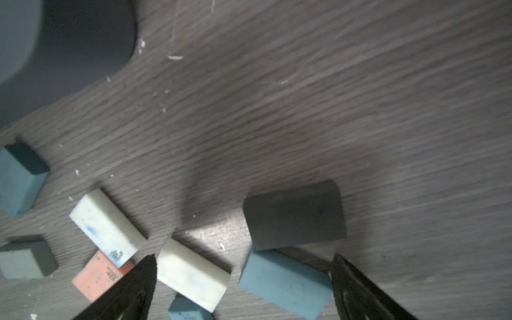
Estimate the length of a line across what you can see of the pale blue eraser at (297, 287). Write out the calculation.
Real size: about 4.5 cm
Edge pixels: (245, 263), (327, 301)
Size in the image = sqrt((327 - 245)^2 + (301 - 263)^2) = 90 px
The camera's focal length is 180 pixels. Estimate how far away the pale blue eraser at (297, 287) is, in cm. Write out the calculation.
Distance = focal length * real size / size in the image = 180 * 4.5 / 90 = 9.0 cm
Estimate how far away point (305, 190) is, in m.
0.084
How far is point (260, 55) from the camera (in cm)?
7.8
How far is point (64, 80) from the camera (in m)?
0.073
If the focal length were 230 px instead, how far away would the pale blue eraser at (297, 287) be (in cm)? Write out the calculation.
Distance = focal length * real size / size in the image = 230 * 4.5 / 90 = 11.5 cm
